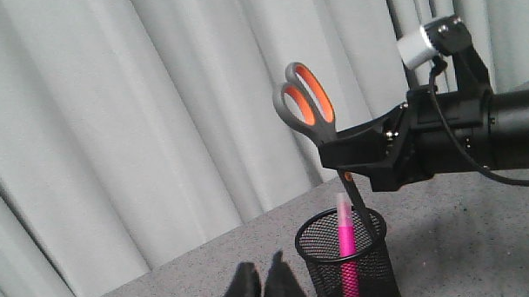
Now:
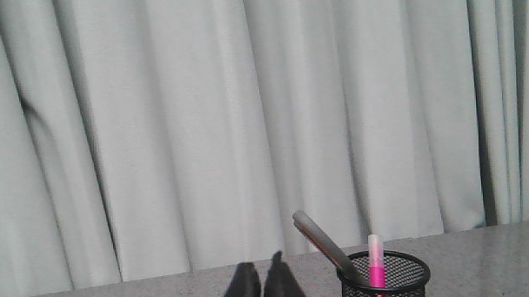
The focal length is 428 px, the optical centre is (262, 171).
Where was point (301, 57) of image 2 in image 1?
[195, 15]
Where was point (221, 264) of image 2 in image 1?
[179, 253]
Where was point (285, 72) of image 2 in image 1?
[183, 35]
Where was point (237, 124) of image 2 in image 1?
[148, 109]
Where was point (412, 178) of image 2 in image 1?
[345, 109]
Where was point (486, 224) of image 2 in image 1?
hidden
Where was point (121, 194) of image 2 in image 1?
[44, 221]
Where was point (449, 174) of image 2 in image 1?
[378, 92]
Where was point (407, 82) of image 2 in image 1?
[315, 11]
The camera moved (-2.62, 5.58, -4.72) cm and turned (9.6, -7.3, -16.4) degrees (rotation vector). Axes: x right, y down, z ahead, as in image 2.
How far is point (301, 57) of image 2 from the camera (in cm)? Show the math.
Match in image 1: (195, 15)
Lens distortion: small
Without the rotation = (195, 15) rotated by (-9.6, 7.3, 16.4) degrees = (286, 88)
Disparity in y = 88 - 57 = 31 px
Pixels from centre = 88 - 171 = -83 px
Depth = (focal length * move down - pixels from centre * move ahead) / disparity = (428 * 5.58 - (-83) * (-4.72)) / 31 = (2388.24 - 391.76) / 31 = 1996.48 / 31 = 64.4 cm
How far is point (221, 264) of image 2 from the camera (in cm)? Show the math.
Match in image 1: (179, 253)
Lens distortion: small
Without the rotation = (179, 253) rotated by (-9.6, 7.3, 16.4) degrees = (201, 307)
Disparity in y = 307 - 264 = 43 px
Pixels from centre = 307 - 171 = 136 px
Depth = (focal length * move down - pixels from centre * move ahead) / disparity = (428 * 5.58 - 136 * (-4.72)) / 43 = (2388.24 - (-641.92)) / 43 = 3030.16 / 43 = 70.5 cm
